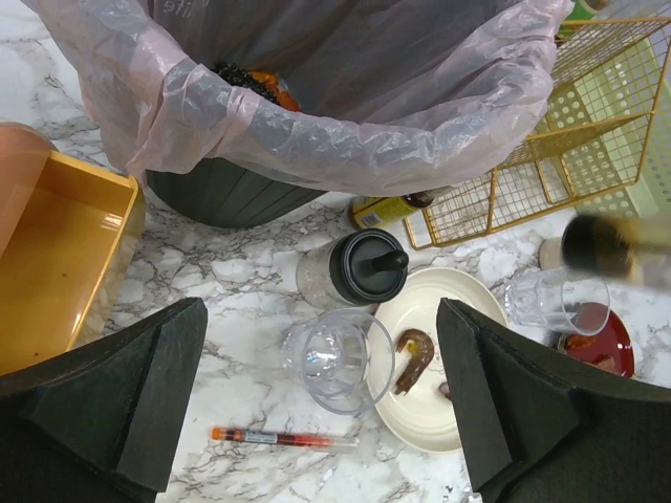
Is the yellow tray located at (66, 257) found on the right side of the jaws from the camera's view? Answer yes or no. No
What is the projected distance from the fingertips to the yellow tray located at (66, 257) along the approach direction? 82 mm
